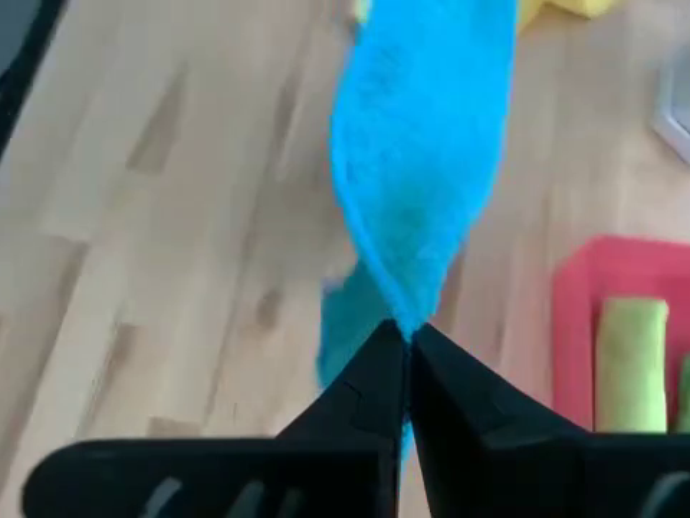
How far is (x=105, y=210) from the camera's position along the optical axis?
395 mm

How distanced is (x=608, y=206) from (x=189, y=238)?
0.379m

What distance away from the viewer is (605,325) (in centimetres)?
37.4

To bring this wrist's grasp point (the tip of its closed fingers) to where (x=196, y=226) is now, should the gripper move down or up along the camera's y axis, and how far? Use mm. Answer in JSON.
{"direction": "up", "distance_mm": 46}

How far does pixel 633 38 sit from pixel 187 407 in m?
0.550

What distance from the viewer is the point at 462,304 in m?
0.397

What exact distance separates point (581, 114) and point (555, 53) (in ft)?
0.223

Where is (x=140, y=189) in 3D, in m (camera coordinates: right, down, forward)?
(-0.174, -0.059, 0.401)

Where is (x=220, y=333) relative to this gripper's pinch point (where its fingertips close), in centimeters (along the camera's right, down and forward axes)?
(-11.3, 4.1, 27.0)

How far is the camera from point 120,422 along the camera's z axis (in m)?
0.358

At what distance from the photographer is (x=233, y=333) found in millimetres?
379

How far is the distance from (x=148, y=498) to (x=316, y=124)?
411 mm

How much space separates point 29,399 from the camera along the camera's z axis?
35.8cm

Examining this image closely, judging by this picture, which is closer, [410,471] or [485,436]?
[485,436]

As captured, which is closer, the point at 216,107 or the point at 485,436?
the point at 485,436

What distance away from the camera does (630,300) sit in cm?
36.7

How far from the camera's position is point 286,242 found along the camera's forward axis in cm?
39.9

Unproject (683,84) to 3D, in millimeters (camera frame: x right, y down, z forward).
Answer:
(307, -158, 412)

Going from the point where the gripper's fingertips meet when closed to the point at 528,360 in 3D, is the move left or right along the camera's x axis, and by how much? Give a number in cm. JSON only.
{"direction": "right", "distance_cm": 14.2}

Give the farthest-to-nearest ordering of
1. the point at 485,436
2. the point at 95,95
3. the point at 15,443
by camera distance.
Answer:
the point at 95,95, the point at 15,443, the point at 485,436

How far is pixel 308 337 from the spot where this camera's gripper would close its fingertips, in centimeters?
28.1

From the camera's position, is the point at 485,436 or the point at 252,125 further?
the point at 252,125

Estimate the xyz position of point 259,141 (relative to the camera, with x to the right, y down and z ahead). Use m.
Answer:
(-0.076, -0.104, 0.417)

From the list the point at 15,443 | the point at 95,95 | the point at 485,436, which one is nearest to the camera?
the point at 485,436

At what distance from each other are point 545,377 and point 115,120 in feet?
1.419

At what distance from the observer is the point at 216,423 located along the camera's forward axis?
1.190 feet

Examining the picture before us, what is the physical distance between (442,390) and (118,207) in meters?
0.389
